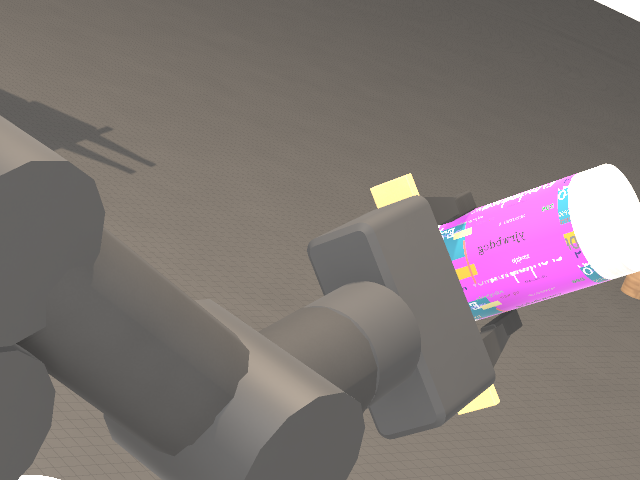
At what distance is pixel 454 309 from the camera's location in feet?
2.36

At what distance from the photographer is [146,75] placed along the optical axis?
5.920ft

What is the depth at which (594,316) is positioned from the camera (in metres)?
1.53

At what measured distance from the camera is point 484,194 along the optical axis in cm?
183.9

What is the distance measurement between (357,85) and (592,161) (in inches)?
14.51

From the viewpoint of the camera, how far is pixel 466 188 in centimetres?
183.5

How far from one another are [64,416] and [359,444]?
1.270ft

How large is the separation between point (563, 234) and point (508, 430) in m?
0.45

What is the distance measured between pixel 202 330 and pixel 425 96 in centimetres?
174.6

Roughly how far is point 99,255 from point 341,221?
39.82 inches

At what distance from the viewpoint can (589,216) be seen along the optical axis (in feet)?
2.44

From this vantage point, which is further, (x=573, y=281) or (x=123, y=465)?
(x=123, y=465)

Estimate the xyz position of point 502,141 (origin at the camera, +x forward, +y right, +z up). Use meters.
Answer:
(2.163, 0.255, 0.138)

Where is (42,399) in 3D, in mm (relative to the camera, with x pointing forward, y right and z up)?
(533, -96, -55)

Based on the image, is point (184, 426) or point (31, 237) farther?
point (184, 426)

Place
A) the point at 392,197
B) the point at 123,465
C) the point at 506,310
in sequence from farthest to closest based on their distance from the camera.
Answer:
the point at 123,465 > the point at 506,310 > the point at 392,197

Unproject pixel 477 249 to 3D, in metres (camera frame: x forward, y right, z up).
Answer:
(0.776, 0.079, -0.005)

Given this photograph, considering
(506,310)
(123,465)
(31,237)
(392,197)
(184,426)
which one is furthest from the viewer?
(123,465)

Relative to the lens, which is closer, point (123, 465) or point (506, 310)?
point (506, 310)

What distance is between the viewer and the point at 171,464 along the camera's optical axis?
571 millimetres

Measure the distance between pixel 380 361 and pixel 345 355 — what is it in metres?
0.03

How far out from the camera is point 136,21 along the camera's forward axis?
2060mm

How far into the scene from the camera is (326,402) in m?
0.56
